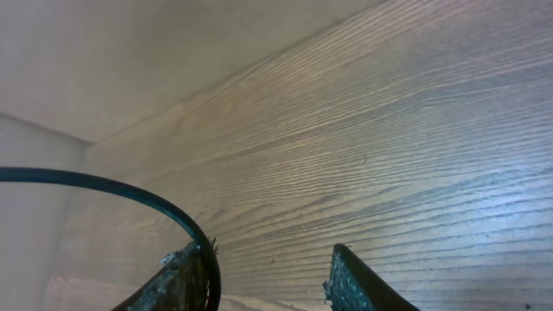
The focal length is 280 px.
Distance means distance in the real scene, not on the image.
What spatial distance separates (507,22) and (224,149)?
39.8 cm

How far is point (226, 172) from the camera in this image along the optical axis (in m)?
0.459

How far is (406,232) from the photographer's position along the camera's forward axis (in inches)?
10.87

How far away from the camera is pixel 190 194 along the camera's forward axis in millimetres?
497

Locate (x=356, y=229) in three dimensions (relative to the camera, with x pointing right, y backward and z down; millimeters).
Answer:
(90, -306, 82)

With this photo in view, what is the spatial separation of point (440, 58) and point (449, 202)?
6.31 inches

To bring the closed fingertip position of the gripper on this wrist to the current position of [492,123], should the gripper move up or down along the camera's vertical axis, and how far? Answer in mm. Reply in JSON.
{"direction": "up", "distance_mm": 63}

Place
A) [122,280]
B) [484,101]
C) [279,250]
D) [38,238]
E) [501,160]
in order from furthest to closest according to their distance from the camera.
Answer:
[38,238] → [122,280] → [279,250] → [484,101] → [501,160]

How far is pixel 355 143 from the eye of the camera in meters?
0.338

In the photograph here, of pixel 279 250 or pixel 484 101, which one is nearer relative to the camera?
pixel 484 101

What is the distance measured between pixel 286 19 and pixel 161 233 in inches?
16.79

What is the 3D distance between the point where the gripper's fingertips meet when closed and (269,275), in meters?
0.284

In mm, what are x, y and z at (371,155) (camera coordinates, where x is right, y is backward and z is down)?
(112, -322, 1)

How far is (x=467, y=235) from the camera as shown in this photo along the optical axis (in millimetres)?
247

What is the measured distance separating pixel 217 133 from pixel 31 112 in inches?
21.71

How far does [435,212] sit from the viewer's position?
10.50 inches

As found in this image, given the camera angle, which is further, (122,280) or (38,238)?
(38,238)

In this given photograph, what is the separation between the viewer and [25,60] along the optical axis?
518 mm

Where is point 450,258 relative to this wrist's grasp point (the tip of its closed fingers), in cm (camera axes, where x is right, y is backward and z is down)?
(15.8, -15.4, 5.9)

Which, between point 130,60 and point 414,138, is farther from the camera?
point 130,60

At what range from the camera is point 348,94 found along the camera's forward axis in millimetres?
365

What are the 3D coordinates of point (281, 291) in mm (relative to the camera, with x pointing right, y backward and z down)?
(9, -336, 166)

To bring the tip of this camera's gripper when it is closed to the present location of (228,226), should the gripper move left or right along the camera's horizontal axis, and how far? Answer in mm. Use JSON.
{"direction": "left", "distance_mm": 68}

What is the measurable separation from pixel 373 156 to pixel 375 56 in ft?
0.443

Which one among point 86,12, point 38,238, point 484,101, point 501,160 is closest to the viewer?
point 501,160

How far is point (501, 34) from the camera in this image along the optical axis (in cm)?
27.9

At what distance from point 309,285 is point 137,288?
359 millimetres
